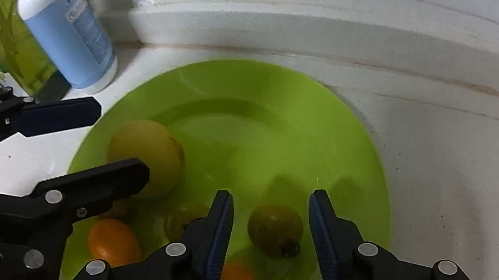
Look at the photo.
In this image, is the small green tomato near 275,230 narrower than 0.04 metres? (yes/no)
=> yes
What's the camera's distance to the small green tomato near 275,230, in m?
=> 0.127 metres from the camera.
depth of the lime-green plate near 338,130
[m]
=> It's roughly 0.165 metres from the lens.
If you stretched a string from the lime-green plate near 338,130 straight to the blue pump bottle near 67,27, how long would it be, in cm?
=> I'd say 23.0 centimetres.
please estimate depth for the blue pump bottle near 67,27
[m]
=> About 0.175 metres from the camera.
